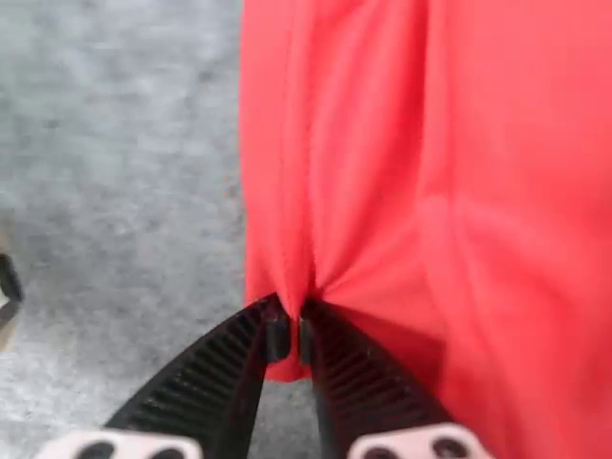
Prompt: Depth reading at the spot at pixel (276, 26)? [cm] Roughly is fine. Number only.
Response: 10

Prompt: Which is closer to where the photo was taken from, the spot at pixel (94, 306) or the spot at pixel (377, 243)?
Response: spot at pixel (377, 243)

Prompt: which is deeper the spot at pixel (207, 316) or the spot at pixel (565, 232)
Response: spot at pixel (207, 316)

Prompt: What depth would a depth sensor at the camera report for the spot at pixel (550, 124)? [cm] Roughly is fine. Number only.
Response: 10

